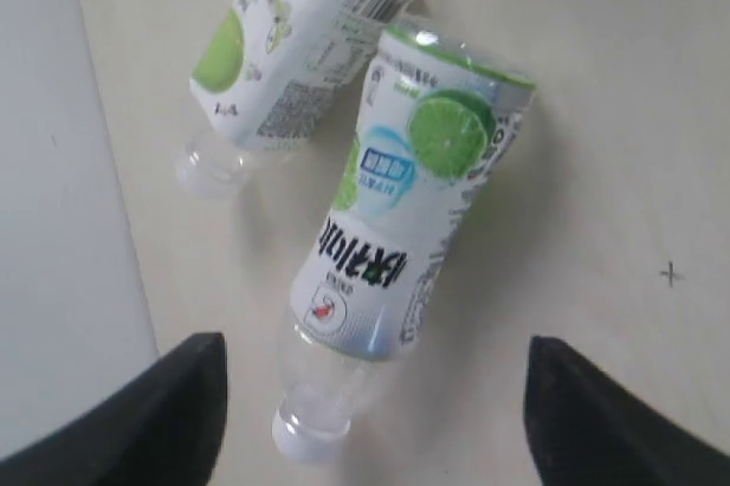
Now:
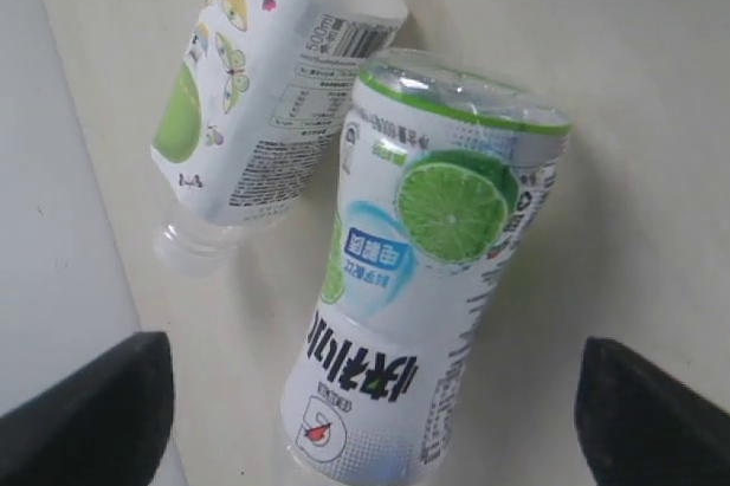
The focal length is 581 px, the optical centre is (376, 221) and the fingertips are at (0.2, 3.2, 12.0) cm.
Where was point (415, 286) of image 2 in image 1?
[413, 195]
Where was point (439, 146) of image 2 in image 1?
[444, 86]
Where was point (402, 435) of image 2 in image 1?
[389, 316]
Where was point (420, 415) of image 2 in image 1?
[403, 302]
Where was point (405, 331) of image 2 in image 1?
[400, 232]
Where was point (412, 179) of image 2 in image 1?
[422, 109]
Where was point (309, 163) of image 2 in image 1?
[323, 108]
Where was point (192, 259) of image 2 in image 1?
[211, 183]
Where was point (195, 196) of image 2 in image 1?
[230, 123]
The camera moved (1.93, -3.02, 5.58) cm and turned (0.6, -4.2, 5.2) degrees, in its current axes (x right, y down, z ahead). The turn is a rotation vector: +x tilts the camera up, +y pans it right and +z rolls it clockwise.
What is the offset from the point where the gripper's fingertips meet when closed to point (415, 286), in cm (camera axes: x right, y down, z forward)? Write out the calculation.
In image 1: (413, 195)
Lens distortion: small
Corrected for the turn = (413, 195) rotated by (-0.6, 4.2, -5.2) degrees = (454, 196)
Shift in y = 196 - 286 = -90 px
Pixels from centre = 196 - 221 = -25 px
Depth = (focal length × move down - pixels from centre × move ahead) / shift = (581 × (-3.02) - (-25) × 5.58) / (-90) = (-1754.62 - (-139.5)) / (-90) = -1615.12 / (-90) = 17.9 cm
Right of the camera = (x - centre x) × depth / focal length = (415 - 376) × 17.9 / 581 = 1.2 cm
Down from the camera = (y - centre y) × depth / focal length = (286 - 221) × 17.9 / 581 = 2.0 cm
From the fingertips = (right, down, depth) - fingertips = (1.2, 2.0, 17.9) - (0.2, 3.2, 12.0) = (1.0, -1.2, 5.9) cm
Between the fingers? no
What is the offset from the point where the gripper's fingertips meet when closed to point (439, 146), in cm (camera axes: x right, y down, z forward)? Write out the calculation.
In image 1: (444, 86)
Lens distortion: small
Corrected for the turn = (444, 86) rotated by (-0.6, 4.2, -5.2) degrees = (475, 83)
Shift in y = 83 - 146 = -63 px
Pixels from centre = 83 - 221 = -138 px
Depth = (focal length × move down - pixels from centre × move ahead) / shift = (581 × (-3.02) - (-138) × 5.58) / (-63) = (-1754.62 - (-770.04)) / (-63) = -984.58 / (-63) = 15.6 cm
Right of the camera = (x - centre x) × depth / focal length = (439 - 376) × 15.6 / 581 = 1.7 cm
Down from the camera = (y - centre y) × depth / focal length = (146 - 221) × 15.6 / 581 = -2.0 cm
From the fingertips = (right, down, depth) - fingertips = (1.7, -2.0, 15.6) - (0.2, 3.2, 12.0) = (1.5, -5.2, 3.6) cm
Between the fingers? no
